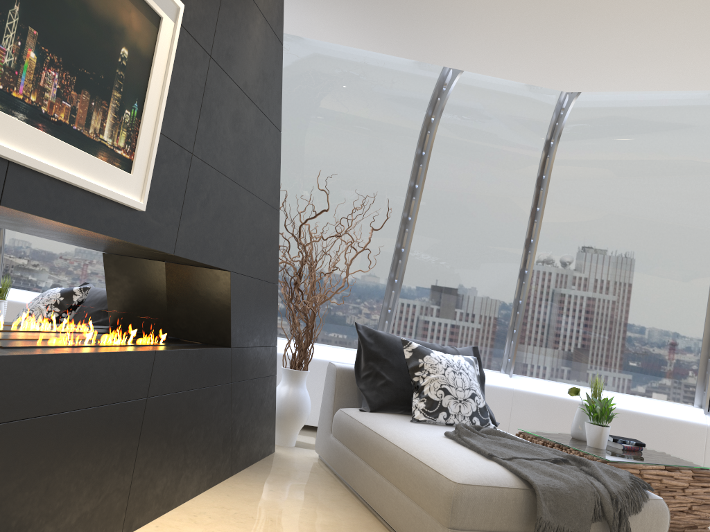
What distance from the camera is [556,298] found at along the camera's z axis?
5.83m

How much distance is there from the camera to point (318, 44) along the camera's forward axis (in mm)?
4994

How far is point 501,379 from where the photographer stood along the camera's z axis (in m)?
5.73

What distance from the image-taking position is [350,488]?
3.68 metres

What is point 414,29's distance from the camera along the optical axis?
3.93m

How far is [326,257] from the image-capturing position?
5720 mm

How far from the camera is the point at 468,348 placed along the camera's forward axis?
4563 millimetres

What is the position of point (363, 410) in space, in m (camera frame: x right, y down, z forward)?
(0.06, 0.93, 3.96)

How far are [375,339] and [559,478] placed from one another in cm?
174

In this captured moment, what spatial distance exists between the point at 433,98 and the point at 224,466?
349cm

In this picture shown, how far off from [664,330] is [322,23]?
394 centimetres

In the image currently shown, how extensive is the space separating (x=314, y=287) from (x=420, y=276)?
141 centimetres

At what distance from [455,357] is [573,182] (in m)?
2.43

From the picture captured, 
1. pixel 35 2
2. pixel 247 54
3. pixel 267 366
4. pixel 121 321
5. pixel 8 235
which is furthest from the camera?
pixel 267 366

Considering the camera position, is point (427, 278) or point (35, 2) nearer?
point (35, 2)

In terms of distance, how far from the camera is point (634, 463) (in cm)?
377

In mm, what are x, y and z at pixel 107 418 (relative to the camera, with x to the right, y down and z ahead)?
(-907, 557, 2251)

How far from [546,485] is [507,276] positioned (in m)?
3.46

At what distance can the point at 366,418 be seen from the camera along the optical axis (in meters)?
3.77

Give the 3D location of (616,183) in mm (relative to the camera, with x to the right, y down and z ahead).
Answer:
(2323, -731, 5471)

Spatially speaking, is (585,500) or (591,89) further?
(591,89)

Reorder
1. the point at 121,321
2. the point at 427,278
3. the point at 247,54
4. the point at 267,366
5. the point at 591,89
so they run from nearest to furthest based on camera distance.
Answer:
the point at 121,321 → the point at 247,54 → the point at 267,366 → the point at 591,89 → the point at 427,278
